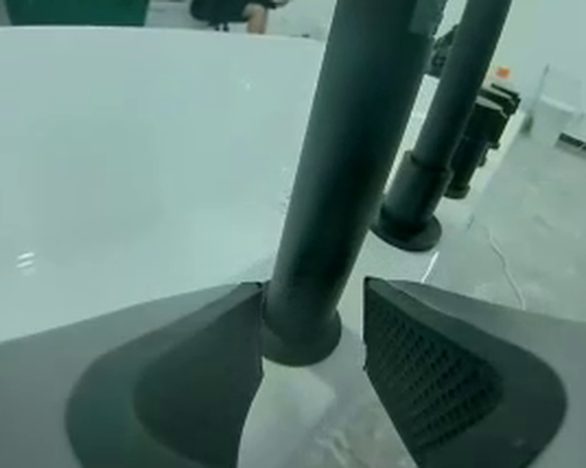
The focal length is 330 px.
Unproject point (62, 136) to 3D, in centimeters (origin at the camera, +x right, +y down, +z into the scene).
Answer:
(-46.3, -16.3, 57.2)

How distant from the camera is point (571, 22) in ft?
8.081

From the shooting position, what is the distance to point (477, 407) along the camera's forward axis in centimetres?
7.9

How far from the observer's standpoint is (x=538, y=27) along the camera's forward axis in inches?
106.67

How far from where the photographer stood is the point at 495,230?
1418mm

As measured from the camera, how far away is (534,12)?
8.683ft

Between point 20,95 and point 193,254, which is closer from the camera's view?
point 20,95

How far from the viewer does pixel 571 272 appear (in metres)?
1.239

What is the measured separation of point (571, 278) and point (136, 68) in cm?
171.8

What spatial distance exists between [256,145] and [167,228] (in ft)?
1.149

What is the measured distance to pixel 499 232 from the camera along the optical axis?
140.1 cm

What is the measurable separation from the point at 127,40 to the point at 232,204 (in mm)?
501

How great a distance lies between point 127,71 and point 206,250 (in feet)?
1.487

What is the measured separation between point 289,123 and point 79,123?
621mm

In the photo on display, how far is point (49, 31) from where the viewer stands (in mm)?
459

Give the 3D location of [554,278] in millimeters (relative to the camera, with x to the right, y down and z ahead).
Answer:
(1045, 252, 1193)

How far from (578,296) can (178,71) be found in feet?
5.268

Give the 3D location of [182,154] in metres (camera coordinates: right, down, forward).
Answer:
(-0.278, -0.188, 0.795)

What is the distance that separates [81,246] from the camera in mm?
687
